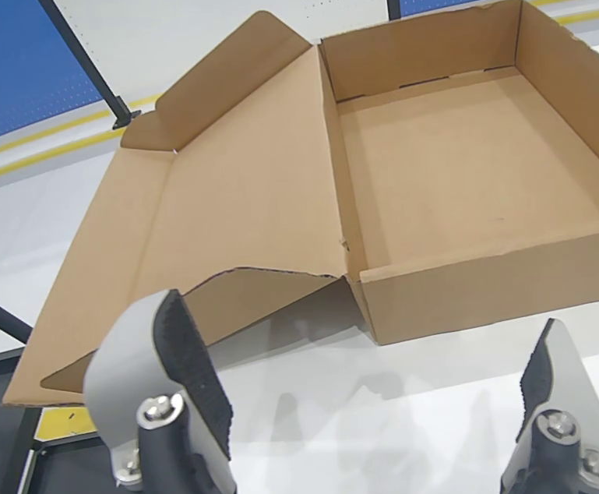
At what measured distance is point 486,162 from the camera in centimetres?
30.8

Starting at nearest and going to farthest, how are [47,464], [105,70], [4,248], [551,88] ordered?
1. [47,464]
2. [551,88]
3. [4,248]
4. [105,70]

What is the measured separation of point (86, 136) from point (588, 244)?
2350 mm

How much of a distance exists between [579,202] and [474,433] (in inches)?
7.49

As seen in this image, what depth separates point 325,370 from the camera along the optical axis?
0.722 feet

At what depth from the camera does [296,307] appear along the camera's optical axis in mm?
260

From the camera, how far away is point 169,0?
1795mm

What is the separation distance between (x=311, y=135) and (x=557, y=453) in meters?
0.260

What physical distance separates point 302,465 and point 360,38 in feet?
1.281

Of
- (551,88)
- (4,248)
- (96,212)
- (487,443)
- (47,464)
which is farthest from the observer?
(4,248)

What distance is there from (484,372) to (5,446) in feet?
1.018

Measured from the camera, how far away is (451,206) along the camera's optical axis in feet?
0.937

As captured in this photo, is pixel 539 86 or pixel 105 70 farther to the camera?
pixel 105 70

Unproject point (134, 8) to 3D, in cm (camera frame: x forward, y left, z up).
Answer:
(178.8, 69.8, 100.6)

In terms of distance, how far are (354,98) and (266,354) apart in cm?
31.3

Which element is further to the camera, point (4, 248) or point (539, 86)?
point (4, 248)

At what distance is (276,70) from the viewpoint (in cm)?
40.6

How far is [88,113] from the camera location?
2.064 meters

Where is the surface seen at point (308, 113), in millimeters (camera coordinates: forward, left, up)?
(312, -8, 104)

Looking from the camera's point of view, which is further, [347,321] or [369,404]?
[347,321]

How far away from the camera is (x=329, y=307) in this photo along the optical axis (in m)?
0.252

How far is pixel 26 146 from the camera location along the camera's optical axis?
82.45 inches

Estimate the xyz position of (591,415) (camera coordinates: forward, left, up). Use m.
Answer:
(0.072, -0.067, -0.038)
